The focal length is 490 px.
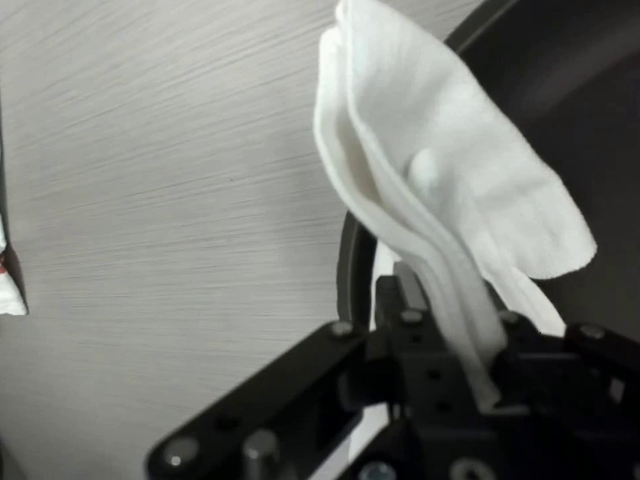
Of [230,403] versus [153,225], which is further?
[153,225]

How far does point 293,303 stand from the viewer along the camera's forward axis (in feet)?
1.07

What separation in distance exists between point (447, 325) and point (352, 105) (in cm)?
7.4

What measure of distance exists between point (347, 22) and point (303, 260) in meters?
0.17

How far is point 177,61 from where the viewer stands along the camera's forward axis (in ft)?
0.94

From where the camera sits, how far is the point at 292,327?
33.8 centimetres

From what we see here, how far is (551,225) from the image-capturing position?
0.18 meters

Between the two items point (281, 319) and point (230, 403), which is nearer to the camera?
point (230, 403)

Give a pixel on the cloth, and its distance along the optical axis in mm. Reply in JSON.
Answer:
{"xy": [486, 179], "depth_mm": 179}

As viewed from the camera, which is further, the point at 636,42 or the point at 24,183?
the point at 24,183

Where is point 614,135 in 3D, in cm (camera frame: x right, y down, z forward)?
(11.5, -4.1, 18.7)

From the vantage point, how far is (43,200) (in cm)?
42.3

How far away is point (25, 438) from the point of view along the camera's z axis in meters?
0.72

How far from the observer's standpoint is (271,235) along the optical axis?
1.015ft

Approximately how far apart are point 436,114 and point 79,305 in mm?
416

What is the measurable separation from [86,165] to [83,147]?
15 millimetres

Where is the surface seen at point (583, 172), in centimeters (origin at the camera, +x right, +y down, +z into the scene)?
(10.9, -2.8, 19.8)

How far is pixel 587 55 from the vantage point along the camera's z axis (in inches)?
6.92
